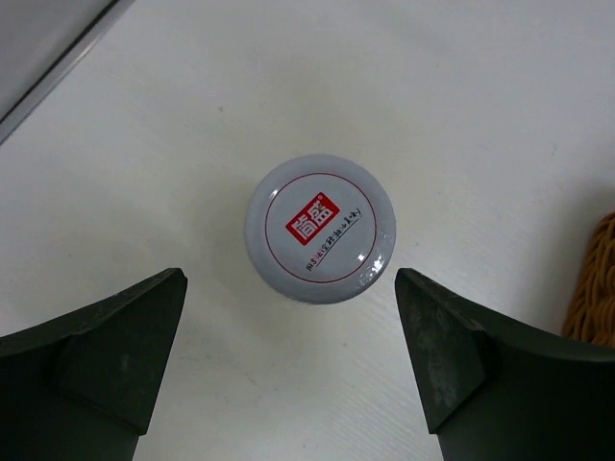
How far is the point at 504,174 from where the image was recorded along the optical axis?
256 mm

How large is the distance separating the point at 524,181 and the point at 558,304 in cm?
8.5

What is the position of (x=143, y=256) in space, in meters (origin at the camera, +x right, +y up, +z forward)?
(-0.102, -0.014, 0.242)

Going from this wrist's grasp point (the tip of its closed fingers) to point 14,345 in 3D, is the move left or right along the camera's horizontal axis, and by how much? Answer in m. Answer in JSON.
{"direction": "left", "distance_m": 0.053}

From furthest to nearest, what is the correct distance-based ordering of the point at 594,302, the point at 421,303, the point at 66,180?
the point at 66,180
the point at 594,302
the point at 421,303

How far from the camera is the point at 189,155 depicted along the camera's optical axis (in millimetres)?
254

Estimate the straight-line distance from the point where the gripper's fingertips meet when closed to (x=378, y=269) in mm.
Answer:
36

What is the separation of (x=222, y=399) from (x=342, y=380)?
7.5cm

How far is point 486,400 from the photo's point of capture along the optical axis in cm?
7.7

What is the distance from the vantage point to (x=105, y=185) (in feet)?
0.818

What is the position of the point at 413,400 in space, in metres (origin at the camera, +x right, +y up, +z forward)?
(0.071, -0.102, 0.232)

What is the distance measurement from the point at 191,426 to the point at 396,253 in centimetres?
16.8

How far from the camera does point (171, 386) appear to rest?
23.0cm

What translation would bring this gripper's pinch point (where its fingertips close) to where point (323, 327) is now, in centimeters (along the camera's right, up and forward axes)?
(1.9, -4.2, 8.8)

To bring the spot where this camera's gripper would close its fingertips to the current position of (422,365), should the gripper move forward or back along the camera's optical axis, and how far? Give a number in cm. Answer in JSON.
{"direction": "back", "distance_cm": 3.3}

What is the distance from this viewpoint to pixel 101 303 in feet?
0.346

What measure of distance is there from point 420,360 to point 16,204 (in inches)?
10.53

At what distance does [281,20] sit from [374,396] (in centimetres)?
26.7

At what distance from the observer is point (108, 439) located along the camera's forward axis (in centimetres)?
9.4

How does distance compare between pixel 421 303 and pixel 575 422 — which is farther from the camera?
pixel 421 303

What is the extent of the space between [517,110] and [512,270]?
0.373 ft

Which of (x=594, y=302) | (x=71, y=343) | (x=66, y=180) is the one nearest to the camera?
(x=71, y=343)

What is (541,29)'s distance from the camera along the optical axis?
0.900ft

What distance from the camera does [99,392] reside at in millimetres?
90

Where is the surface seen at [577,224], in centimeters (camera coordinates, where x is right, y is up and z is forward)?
(18.8, 0.8, 25.1)

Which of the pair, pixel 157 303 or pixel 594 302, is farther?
pixel 594 302

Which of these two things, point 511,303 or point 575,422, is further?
point 511,303
